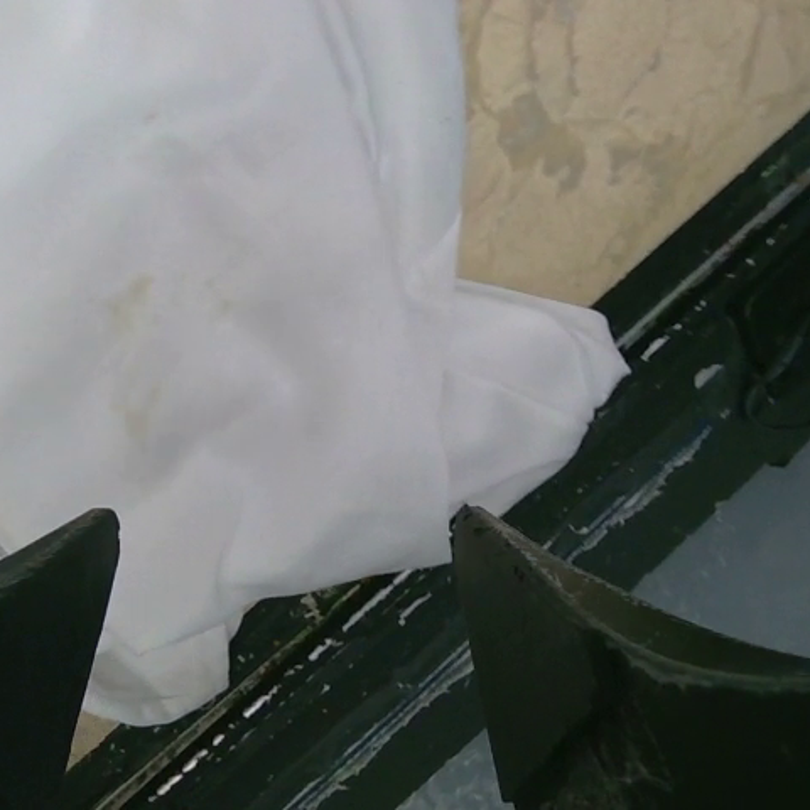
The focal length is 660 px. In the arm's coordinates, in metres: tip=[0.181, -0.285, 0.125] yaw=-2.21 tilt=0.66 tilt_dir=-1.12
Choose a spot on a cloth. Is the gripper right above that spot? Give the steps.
Cloth: at (113, 253)
Where the gripper would land: (223, 439)
Error right in the picture ≈ -0.029 m
Error up in the picture ≈ 0.058 m
Picture right, in the arm's axes = (cos(yaw), sin(yaw)) = (cos(-2.21), sin(-2.21)) = (-0.597, -0.803)
Picture up, in the arm's axes = (-sin(yaw), cos(yaw)) = (0.803, -0.597)
Move = error right × picture right + error up × picture up = -0.029 × (-0.597, -0.803) + 0.058 × (0.803, -0.597) = (0.064, -0.011) m
Goal = tip + move = (0.181, -0.285) + (0.064, -0.011) = (0.245, -0.296) m
Distance to move = √(0.064² + (-0.011)²) = 0.065 m
Lined up (within 0.02 m)? 0.065 ≥ 0.02, so no
